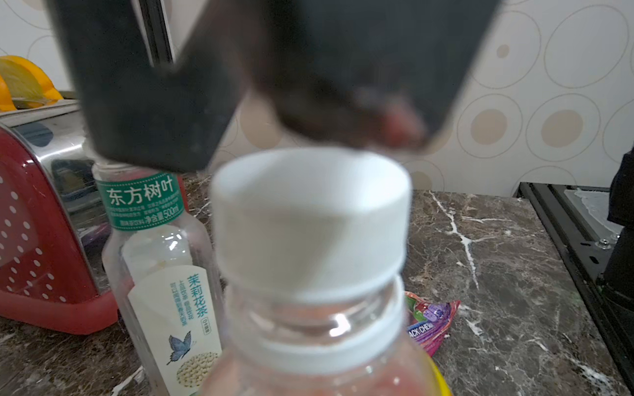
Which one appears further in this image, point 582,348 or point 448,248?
point 448,248

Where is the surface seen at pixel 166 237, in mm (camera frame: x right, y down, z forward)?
(-87, 22, 190)

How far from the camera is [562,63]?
549 millimetres

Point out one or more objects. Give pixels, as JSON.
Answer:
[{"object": "clear bottle", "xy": [167, 288]}]

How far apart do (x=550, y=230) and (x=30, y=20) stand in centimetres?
80.8

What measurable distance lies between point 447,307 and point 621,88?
0.501 m

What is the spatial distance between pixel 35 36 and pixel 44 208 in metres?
0.404

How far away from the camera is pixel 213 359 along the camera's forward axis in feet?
0.726

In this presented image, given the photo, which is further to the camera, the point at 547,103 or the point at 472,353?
the point at 547,103

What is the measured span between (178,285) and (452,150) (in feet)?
1.884

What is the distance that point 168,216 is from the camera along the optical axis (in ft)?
0.626

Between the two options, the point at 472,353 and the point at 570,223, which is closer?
the point at 472,353

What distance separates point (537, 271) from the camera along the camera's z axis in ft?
1.246

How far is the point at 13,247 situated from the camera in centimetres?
28.9

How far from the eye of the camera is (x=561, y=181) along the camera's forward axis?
60.1cm

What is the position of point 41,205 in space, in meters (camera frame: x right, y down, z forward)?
(-0.225, 0.007, 0.270)

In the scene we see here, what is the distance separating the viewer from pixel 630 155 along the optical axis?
0.285 meters

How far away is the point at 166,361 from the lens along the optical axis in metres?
0.204
